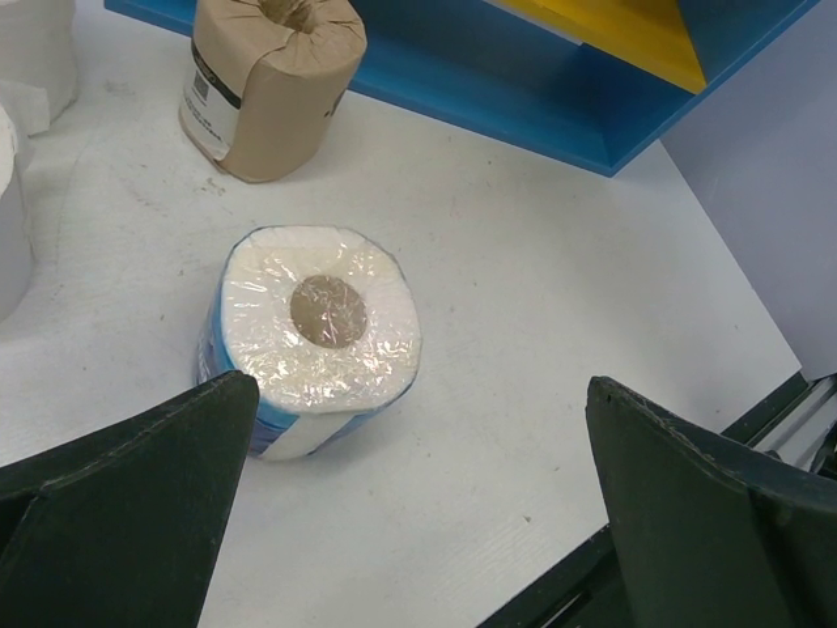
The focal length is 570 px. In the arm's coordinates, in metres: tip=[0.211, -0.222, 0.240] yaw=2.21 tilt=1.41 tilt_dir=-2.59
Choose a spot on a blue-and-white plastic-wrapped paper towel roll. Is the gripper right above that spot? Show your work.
Blue-and-white plastic-wrapped paper towel roll: at (311, 323)
Going straight down, the gripper lands at: (239, 518)
Offset right in the image ≈ -0.002 m
Offset up in the image ≈ 0.073 m
Image right, in the arm's axes = (cos(yaw), sin(yaw)) = (cos(2.21), sin(2.21)) = (-0.597, 0.803)
Image up, in the arm's axes = (-sin(yaw), cos(yaw)) = (-0.803, -0.597)
Move = offset right · image right + offset up · image up = -0.002 · (-0.597, 0.803) + 0.073 · (-0.803, -0.597) = (-0.057, -0.045) m
Goal = tip + move = (0.211, -0.222) + (-0.057, -0.045) = (0.154, -0.267) m
Length of the move = √((-0.057)² + (-0.045)²) = 0.073 m
Lined up (within 0.02 m)? 0.073 ≥ 0.02, so no
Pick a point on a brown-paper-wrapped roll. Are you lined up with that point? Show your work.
Brown-paper-wrapped roll: at (276, 49)
Going straight down, the gripper lands at: (239, 518)
Offset right in the image ≈ -0.046 m, after correcting for the viewing angle (in raw pixels, the point is right of the landing spot)
Offset up in the image ≈ 0.248 m
Image right, in the arm's axes = (cos(yaw), sin(yaw)) = (cos(2.21), sin(2.21)) = (-0.597, 0.803)
Image up, in the arm's axes = (-sin(yaw), cos(yaw)) = (-0.803, -0.597)
Move = offset right · image right + offset up · image up = -0.046 · (-0.597, 0.803) + 0.248 · (-0.803, -0.597) = (-0.172, -0.185) m
Goal = tip + move = (0.211, -0.222) + (-0.172, -0.185) = (0.039, -0.407) m
Length of the move = √((-0.172)² + (-0.185)²) = 0.253 m
Lined up (within 0.02 m)? 0.253 ≥ 0.02, so no
